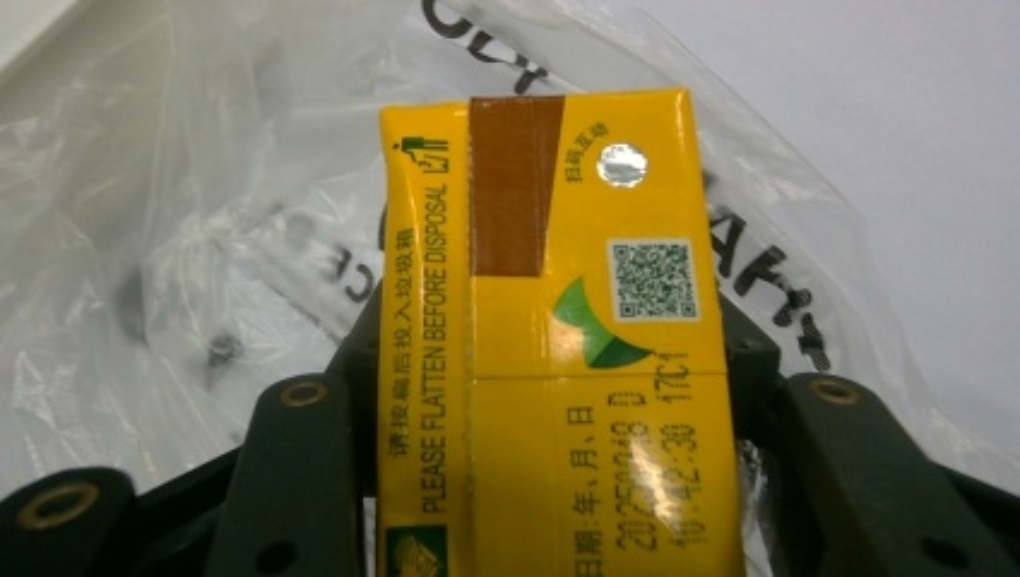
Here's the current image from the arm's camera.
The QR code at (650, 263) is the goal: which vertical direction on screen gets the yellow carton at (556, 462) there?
up
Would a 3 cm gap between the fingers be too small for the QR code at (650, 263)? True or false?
false
